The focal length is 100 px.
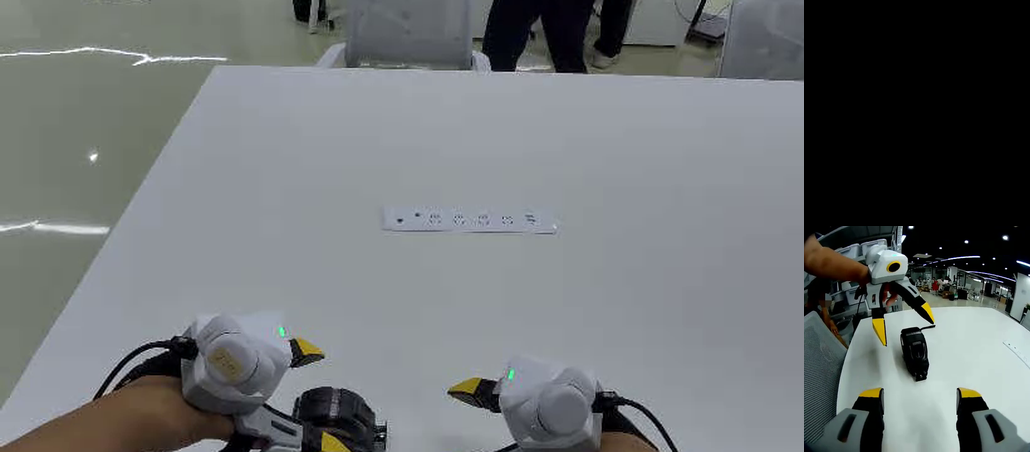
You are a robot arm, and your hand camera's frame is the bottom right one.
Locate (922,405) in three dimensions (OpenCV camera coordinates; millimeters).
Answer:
(8, 119, 150)

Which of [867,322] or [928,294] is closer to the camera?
[867,322]

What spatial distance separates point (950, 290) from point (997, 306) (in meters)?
2.882

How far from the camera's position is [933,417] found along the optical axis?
0.423ft

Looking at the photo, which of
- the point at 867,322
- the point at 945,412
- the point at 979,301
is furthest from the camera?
the point at 979,301

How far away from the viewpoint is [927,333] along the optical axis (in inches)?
13.98

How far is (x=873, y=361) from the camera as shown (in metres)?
0.241

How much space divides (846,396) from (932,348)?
0.259m

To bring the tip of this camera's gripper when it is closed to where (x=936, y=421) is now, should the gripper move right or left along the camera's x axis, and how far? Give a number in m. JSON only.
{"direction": "right", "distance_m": 0.022}

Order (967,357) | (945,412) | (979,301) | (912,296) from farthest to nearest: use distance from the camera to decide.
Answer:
1. (979,301)
2. (967,357)
3. (912,296)
4. (945,412)

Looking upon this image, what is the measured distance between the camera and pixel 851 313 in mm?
851

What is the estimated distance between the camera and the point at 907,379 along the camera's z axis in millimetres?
200

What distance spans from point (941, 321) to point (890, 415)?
0.408 metres

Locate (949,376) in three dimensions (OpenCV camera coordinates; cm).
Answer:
(7.1, 8.3, 20.0)

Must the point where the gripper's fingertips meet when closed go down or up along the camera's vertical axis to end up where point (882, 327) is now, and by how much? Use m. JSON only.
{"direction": "up", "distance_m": 0.087}

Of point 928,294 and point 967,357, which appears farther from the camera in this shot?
point 928,294

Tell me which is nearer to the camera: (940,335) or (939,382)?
(939,382)

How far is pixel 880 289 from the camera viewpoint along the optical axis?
0.185m

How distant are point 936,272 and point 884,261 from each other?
6679mm

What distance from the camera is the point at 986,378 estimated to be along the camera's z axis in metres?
0.182

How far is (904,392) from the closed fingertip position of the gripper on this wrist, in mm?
72

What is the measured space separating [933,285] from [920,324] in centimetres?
479.0

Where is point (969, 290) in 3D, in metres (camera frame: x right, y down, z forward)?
(2.875, -2.774, 4.556)

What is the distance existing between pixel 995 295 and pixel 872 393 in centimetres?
699.0

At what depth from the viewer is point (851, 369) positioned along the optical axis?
215mm

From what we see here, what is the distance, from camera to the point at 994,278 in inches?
149.37

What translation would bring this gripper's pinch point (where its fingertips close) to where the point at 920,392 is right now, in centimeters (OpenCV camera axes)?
(-0.3, 3.7, 5.0)
